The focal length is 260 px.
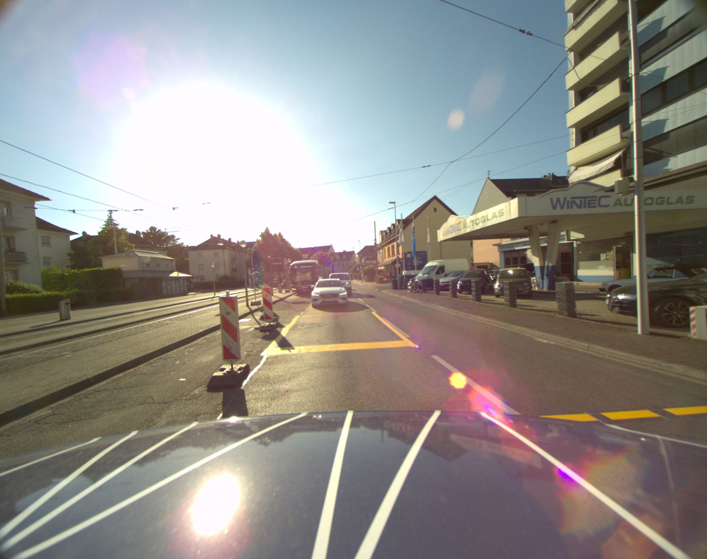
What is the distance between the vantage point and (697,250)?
12.9 meters

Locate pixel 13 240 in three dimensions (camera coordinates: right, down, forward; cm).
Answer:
(-2920, -330, 2187)

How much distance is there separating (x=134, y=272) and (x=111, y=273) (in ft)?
16.0

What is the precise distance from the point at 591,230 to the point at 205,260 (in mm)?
73544

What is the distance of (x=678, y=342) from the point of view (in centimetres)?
522

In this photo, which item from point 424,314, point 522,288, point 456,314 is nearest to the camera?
point 456,314

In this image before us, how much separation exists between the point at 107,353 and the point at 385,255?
160 ft

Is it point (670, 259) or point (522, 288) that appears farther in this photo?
point (670, 259)

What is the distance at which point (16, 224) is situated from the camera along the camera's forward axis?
2200 centimetres

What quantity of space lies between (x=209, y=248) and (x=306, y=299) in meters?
58.1

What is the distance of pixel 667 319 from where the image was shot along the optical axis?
574cm

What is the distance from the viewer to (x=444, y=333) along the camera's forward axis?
7.14 m

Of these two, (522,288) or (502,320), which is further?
(522,288)

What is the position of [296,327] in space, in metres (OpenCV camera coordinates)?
(-1.93, 1.62, 8.71)

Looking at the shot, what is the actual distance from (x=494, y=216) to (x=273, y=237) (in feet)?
203

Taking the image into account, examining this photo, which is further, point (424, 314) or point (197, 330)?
point (424, 314)

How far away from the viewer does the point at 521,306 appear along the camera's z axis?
10997mm

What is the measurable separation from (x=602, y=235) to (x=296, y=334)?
20.1 m

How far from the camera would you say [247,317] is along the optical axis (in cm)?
1151

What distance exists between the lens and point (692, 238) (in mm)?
13019

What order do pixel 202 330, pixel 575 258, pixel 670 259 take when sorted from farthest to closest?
pixel 575 258 → pixel 670 259 → pixel 202 330

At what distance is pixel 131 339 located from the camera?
27.4 feet

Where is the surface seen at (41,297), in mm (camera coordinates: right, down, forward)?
(-24006, 1351, 19565)
